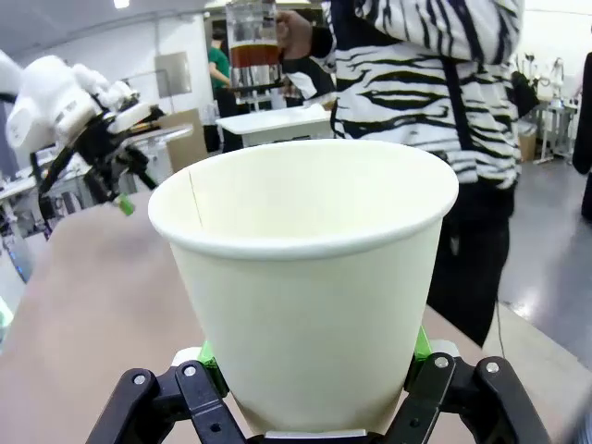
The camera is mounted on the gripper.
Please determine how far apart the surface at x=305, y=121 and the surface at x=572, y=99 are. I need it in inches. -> 162.4 inches.
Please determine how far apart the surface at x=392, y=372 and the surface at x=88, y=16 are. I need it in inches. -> 242.8 inches.
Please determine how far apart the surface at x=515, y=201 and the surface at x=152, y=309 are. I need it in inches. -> 121.3 inches.
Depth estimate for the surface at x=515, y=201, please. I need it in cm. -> 258.0 centimeters.
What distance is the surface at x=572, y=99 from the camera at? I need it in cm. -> 314.9 centimeters.
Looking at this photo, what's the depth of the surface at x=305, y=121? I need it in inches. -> 65.5 inches.
